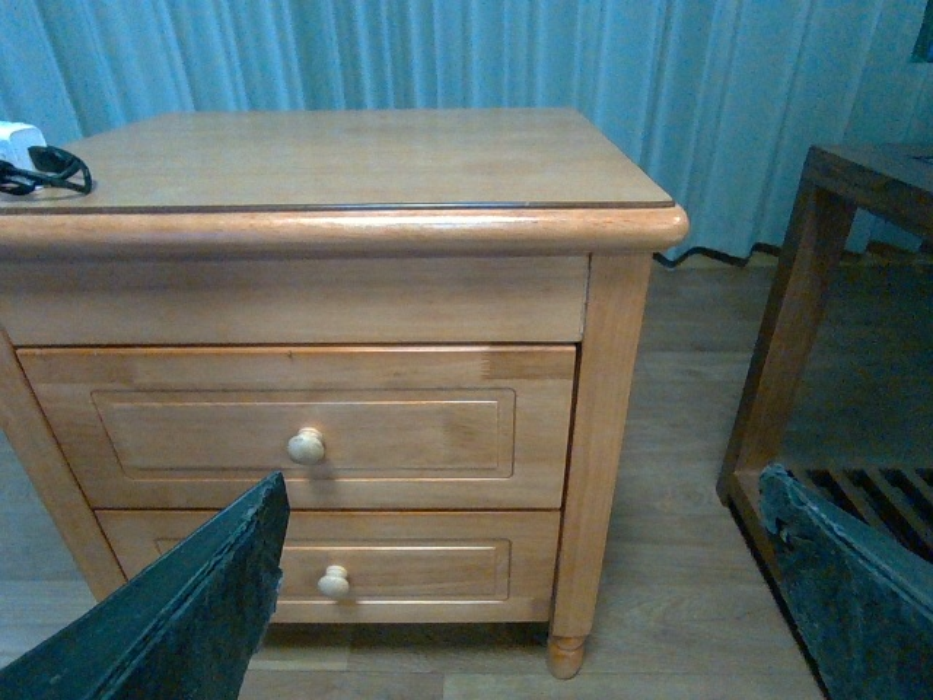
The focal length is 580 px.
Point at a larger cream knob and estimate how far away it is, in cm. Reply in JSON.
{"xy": [306, 445], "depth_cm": 39.8}
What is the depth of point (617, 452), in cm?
42.3
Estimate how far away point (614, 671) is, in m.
0.60
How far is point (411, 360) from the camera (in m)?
0.38
